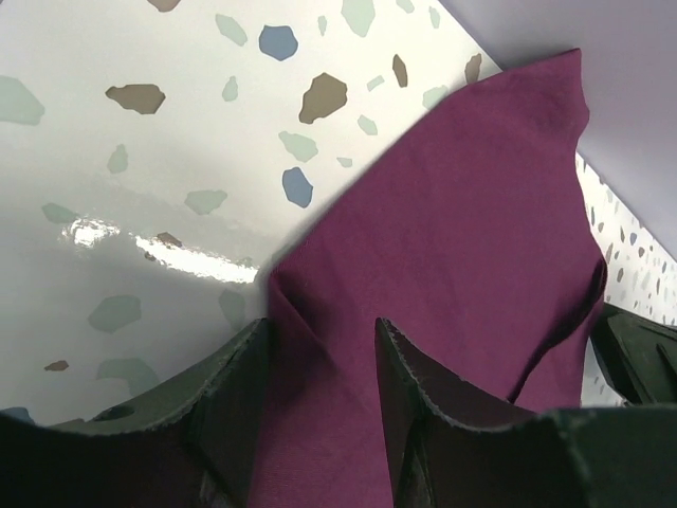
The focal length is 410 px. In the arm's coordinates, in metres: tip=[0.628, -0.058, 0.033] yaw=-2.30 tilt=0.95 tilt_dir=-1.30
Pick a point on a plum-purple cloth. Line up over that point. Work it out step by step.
Plum-purple cloth: pixel (459, 240)
Spot straight below the gripper: (307, 320)
Gap right in the image ≈ 0.093 m
Gap up in the image ≈ 0.028 m
Image right, in the arm's axes = (cos(yaw), sin(yaw)) = (cos(-2.30), sin(-2.30)) = (-0.666, -0.746)
Image up, in the arm's axes = (-sin(yaw), cos(yaw)) = (0.746, -0.666)
Move = gap right · image right + gap up · image up = 0.093 · (-0.666, -0.746) + 0.028 · (0.746, -0.666) = (-0.041, -0.088) m
Target = tip + move = (0.628, -0.058) + (-0.041, -0.088) = (0.587, -0.146) m
Length of the move = √((-0.041)² + (-0.088)²) = 0.097 m
Already lined up (within 0.02 m)? 0.097 ≥ 0.02, so no
